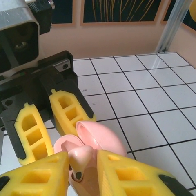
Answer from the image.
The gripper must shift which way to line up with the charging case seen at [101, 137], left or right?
right

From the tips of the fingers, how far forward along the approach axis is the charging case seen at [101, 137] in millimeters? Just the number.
11

